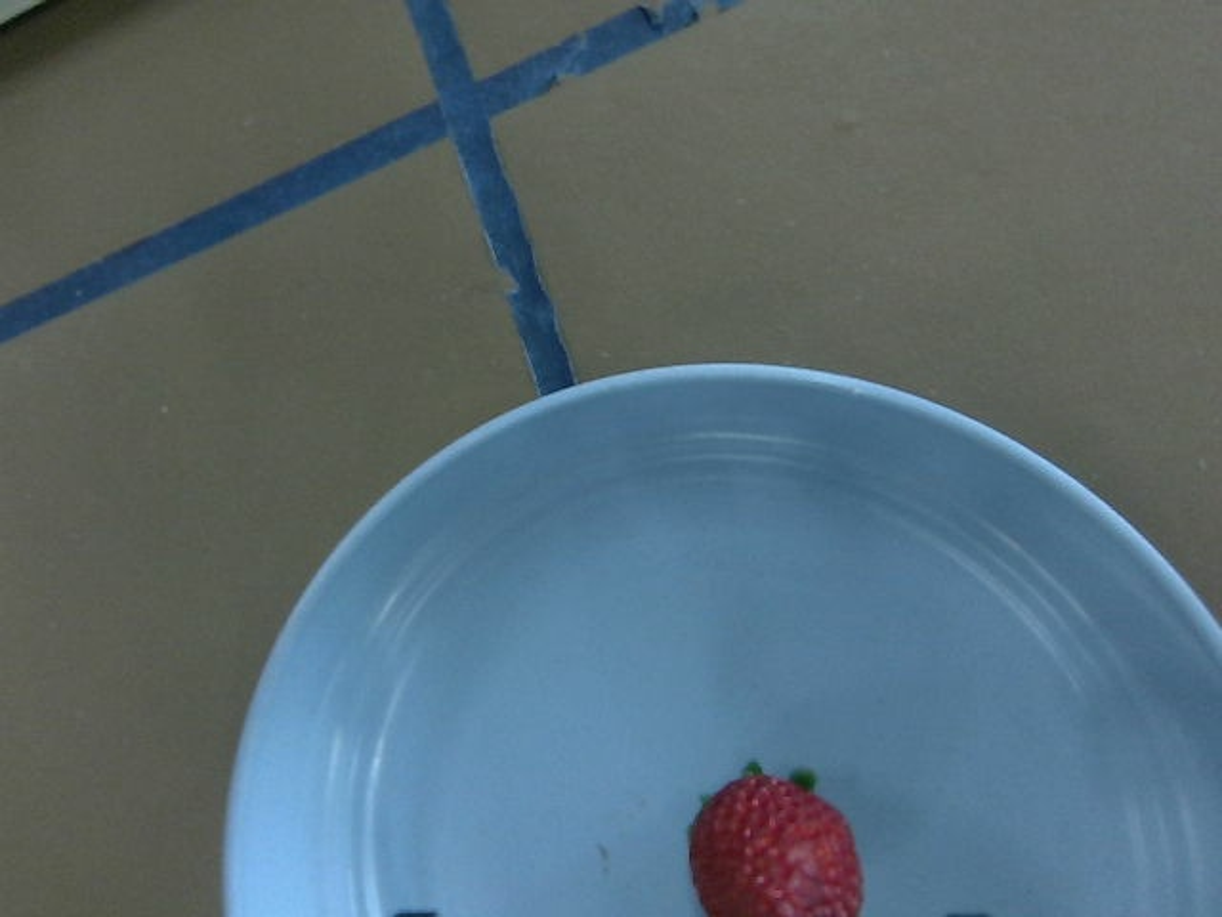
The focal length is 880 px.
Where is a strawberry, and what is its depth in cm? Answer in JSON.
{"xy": [772, 853], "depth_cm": 16.9}
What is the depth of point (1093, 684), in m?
0.17
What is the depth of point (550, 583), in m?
0.19
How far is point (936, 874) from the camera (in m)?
0.17
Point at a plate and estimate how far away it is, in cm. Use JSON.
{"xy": [573, 631], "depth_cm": 19.4}
